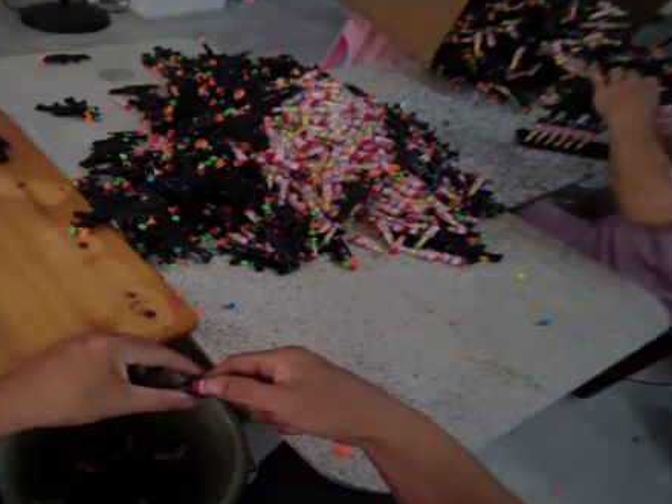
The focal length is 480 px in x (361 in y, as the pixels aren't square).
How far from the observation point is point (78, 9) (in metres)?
2.10

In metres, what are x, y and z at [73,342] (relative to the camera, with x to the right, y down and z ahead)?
(-0.169, 0.076, 0.283)

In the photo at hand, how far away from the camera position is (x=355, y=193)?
778 mm

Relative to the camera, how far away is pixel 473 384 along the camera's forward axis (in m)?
0.62

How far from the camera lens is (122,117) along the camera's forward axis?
0.85 meters

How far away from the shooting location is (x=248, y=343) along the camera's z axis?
54.2cm

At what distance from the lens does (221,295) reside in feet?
1.94

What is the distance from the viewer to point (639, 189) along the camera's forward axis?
93.8cm

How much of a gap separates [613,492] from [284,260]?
1.17 m

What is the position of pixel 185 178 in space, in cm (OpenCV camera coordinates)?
(-20.2, -13.7, 67.3)

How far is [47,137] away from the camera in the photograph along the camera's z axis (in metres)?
0.76

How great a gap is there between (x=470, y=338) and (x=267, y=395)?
414 millimetres

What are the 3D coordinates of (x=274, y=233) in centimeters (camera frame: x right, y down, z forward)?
(-8.4, -3.4, 69.2)

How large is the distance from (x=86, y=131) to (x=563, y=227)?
2.887ft

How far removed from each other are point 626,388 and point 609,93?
0.99 meters

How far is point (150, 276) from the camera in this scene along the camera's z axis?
1.862 feet
